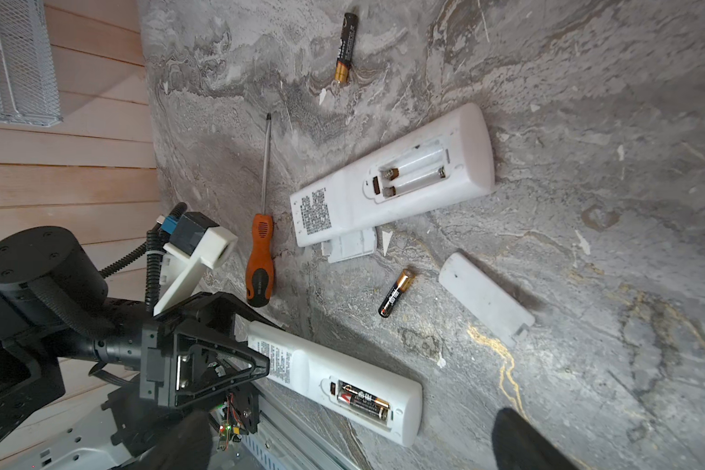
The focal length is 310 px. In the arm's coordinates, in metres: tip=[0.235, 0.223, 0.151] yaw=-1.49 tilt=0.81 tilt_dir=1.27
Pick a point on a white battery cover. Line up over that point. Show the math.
White battery cover: pixel (485, 294)
Spot straight below the gripper: (494, 309)
Gap right in the image ≈ -0.006 m
Gap up in the image ≈ 0.007 m
Image right, in the arm's axes = (cos(yaw), sin(yaw)) = (cos(-1.49), sin(-1.49)) = (0.081, -0.997)
Image up, in the arm's axes = (-sin(yaw), cos(yaw)) = (0.997, 0.081)
Move = gap right * image right + gap up * image up = -0.006 * (0.081, -0.997) + 0.007 * (0.997, 0.081) = (0.006, 0.007) m
Goal = tip + move = (0.235, 0.223) + (0.006, 0.007) = (0.241, 0.230) m
Distance to move = sqrt(0.006^2 + 0.007^2) = 0.009 m
Lined up already (within 0.02 m)? 0.009 < 0.02, so yes
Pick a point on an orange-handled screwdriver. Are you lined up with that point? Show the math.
Orange-handled screwdriver: pixel (261, 264)
Spot straight below the gripper: (494, 309)
Gap right in the image ≈ -0.244 m
Gap up in the image ≈ -0.010 m (measured in the arm's xy plane; from this camera angle, the point appears above the landing spot)
Image right, in the arm's axes = (cos(yaw), sin(yaw)) = (cos(-1.49), sin(-1.49)) = (0.081, -0.997)
Image up, in the arm's axes = (-sin(yaw), cos(yaw)) = (0.997, 0.081)
Move = gap right * image right + gap up * image up = -0.244 * (0.081, -0.997) + (-0.010) * (0.997, 0.081) = (-0.030, 0.242) m
Goal = tip + move = (0.235, 0.223) + (-0.030, 0.242) = (0.205, 0.465) m
Distance to move = sqrt((-0.030)^2 + 0.242^2) = 0.244 m
Lined up (within 0.02 m)? 0.244 >= 0.02, so no
